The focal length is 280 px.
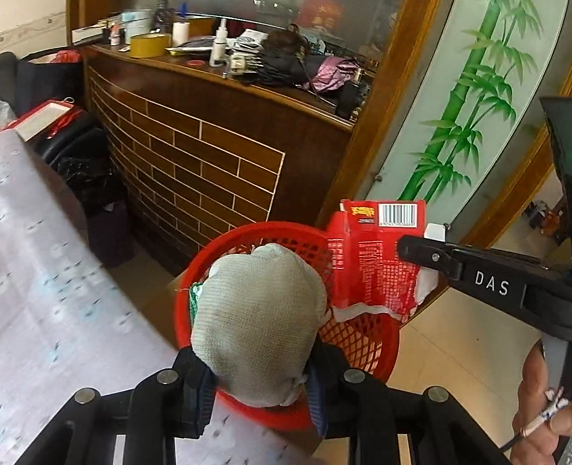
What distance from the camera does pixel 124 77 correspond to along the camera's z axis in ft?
1.974

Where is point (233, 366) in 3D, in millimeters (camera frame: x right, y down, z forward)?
(-17, 45, 85)

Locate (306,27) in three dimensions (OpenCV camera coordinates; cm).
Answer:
(5.3, -44.0, 48.4)

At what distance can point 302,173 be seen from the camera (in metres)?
0.535

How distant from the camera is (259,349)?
0.282 feet

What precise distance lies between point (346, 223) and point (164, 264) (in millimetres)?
1034

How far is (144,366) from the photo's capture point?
7.94 inches

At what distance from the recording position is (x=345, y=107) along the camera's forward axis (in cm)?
41.8

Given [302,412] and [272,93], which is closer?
[302,412]

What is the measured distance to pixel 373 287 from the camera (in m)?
0.185

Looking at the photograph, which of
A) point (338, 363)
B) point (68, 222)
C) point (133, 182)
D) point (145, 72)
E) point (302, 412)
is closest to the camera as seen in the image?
point (338, 363)

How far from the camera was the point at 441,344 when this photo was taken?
116.4cm

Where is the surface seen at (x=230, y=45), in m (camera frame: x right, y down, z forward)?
(-0.109, -0.399, 0.494)

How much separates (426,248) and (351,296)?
6.6cm

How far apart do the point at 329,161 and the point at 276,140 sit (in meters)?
0.108

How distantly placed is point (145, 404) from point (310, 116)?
0.465 m

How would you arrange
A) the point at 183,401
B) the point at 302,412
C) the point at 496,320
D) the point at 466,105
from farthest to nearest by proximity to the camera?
the point at 496,320
the point at 466,105
the point at 302,412
the point at 183,401

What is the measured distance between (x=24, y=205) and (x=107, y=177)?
25.79 inches

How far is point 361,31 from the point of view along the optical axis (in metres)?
0.439

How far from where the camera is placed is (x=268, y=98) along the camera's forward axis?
0.454 m

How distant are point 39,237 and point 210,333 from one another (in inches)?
12.66

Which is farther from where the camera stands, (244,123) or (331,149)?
(244,123)

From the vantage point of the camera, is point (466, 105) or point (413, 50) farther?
point (466, 105)
